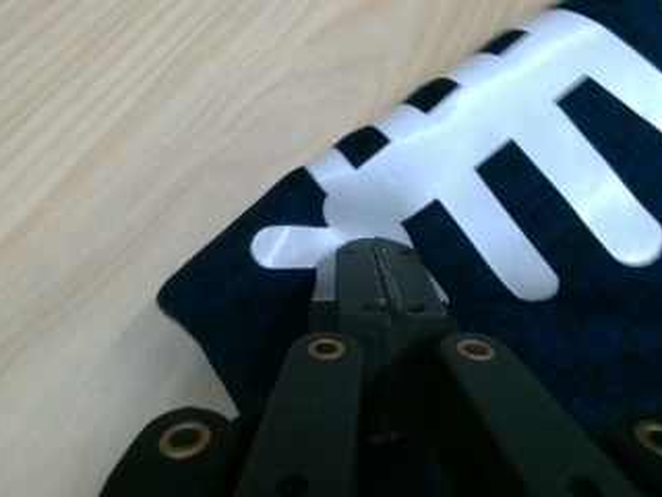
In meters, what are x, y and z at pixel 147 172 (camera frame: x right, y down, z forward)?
(-0.055, -0.023, 0.134)

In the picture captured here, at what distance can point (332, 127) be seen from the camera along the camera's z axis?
14.5cm

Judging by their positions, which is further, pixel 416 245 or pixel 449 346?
pixel 416 245

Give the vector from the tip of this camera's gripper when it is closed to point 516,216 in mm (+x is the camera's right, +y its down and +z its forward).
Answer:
(38, -16, 3)

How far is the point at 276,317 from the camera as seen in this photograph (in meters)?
0.099

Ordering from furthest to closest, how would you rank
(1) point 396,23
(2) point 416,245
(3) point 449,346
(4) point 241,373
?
(1) point 396,23 > (2) point 416,245 > (4) point 241,373 > (3) point 449,346

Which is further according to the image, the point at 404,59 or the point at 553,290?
the point at 404,59

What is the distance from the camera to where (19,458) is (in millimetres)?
107

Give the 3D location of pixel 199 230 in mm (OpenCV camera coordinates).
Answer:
(-38, -5, 129)

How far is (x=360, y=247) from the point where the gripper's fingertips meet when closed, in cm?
1.0

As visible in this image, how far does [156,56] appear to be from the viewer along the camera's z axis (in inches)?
5.85

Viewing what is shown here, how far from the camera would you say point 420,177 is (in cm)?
12.0

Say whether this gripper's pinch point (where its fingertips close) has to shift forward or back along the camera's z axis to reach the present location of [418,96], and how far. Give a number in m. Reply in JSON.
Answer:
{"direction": "forward", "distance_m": 0.024}

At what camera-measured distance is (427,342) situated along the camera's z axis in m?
0.080

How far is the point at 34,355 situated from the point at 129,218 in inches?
1.68

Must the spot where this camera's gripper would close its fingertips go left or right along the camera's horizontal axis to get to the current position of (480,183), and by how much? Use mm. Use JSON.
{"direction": "right", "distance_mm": 30}

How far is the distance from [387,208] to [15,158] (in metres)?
0.110

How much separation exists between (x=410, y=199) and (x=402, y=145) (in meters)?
0.016

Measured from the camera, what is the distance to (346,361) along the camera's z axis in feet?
0.228

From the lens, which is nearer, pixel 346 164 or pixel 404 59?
pixel 346 164

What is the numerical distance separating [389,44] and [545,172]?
0.245 ft

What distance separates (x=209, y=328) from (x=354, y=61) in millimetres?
106

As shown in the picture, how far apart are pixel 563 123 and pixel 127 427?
0.141m

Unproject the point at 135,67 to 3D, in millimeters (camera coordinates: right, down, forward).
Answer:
(-64, -59, 146)

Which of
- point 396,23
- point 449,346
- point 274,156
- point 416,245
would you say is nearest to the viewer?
point 449,346

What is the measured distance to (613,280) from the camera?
0.109m

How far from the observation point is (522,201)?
11.7cm
